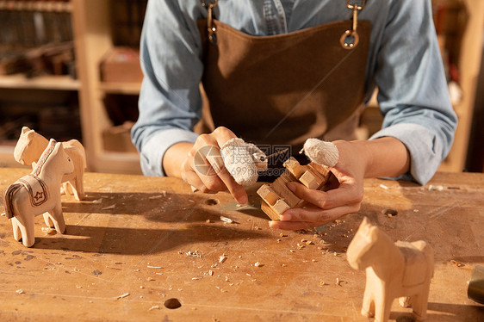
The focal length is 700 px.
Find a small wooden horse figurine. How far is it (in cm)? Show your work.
Location: (39, 195)
Edges: (17, 239), (61, 144)
Size in the image = sqrt((61 - 17)^2 + (239 - 144)^2) = 105 px
True size: about 14.0 cm
Distance = focal length * true size / size in the image = 700 * 14.0 / 105 = 93.3 cm
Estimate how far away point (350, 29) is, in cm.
116.7
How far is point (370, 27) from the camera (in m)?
1.167
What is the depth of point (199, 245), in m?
0.945
